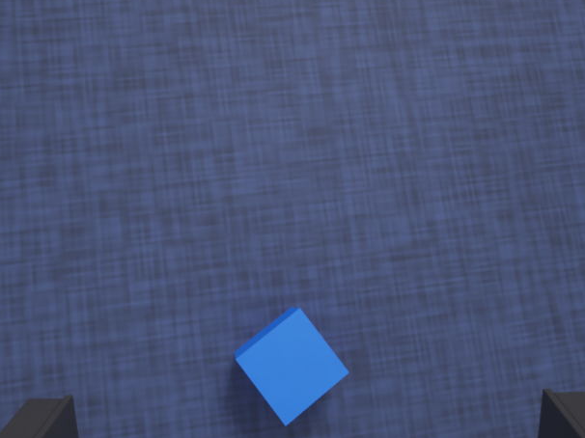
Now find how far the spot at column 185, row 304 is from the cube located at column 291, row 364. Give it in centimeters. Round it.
Going straight from the cube located at column 291, row 364 to the spot at column 185, row 304 covers 6 cm.
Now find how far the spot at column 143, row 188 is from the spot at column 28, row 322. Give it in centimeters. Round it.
Going straight from the spot at column 28, row 322 to the spot at column 143, row 188 covers 8 cm.
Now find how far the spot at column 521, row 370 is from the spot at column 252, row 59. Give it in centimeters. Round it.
Going straight from the spot at column 252, row 59 to the spot at column 521, row 370 covers 22 cm.
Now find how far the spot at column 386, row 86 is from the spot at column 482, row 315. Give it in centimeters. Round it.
Going straight from the spot at column 482, row 315 to the spot at column 386, row 86 covers 13 cm.
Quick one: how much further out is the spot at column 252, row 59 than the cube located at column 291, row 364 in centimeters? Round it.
In this image, the spot at column 252, row 59 is behind the cube located at column 291, row 364 by roughly 6 cm.
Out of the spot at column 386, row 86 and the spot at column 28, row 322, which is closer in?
Between the spot at column 28, row 322 and the spot at column 386, row 86, the nearer to the camera turns out to be the spot at column 28, row 322.
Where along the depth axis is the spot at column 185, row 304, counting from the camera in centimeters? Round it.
By my estimate, the spot at column 185, row 304 is 26 cm from the camera.
